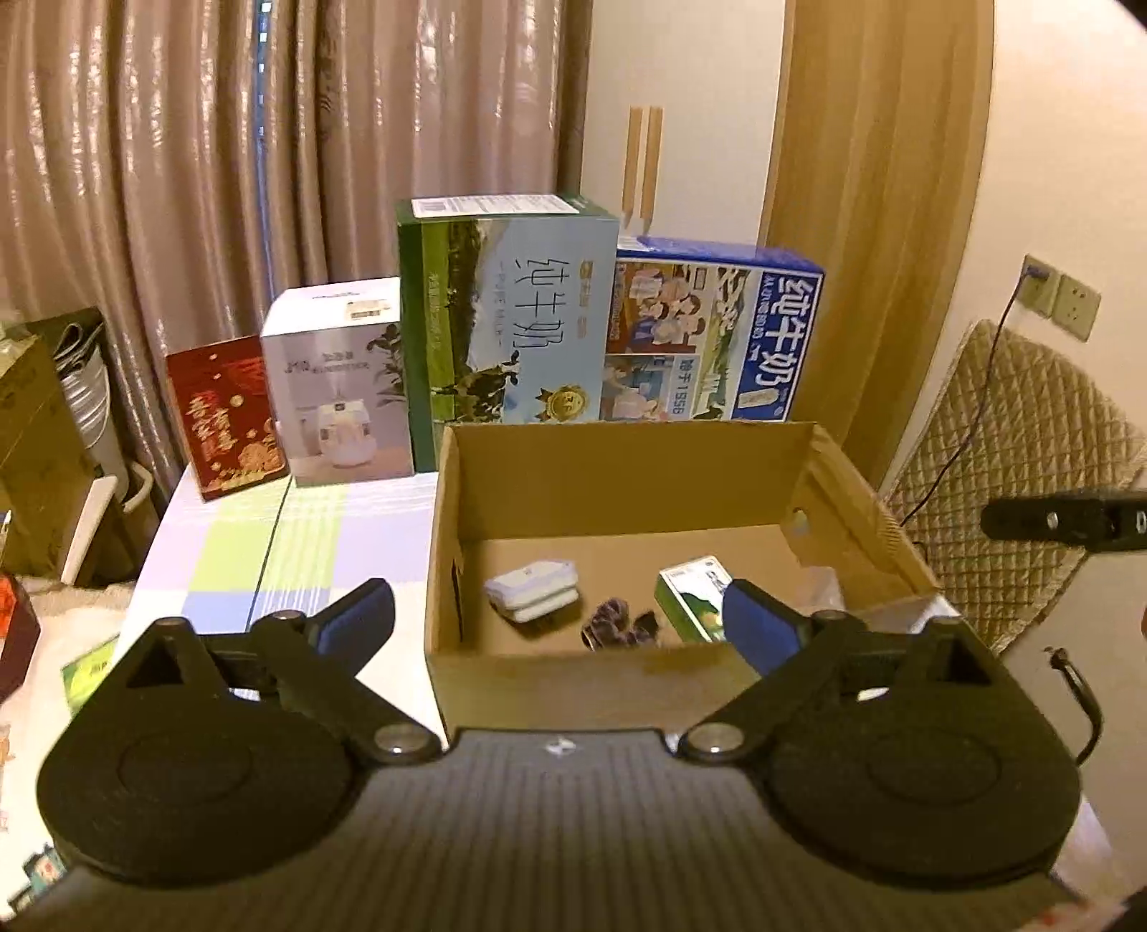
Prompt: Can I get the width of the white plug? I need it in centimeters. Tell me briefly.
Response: 4.3 cm or so.

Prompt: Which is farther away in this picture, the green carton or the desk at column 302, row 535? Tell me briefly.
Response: The desk is more distant.

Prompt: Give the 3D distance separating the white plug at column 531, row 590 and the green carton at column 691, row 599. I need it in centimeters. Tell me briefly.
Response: ~12.8 cm

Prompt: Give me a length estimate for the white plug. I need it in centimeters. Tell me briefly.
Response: That's around 7.2 cm.

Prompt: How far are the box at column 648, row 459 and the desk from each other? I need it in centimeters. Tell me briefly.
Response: Best guess: 33.7 cm.

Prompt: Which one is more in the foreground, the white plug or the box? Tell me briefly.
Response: It looks like the white plug is nearer.

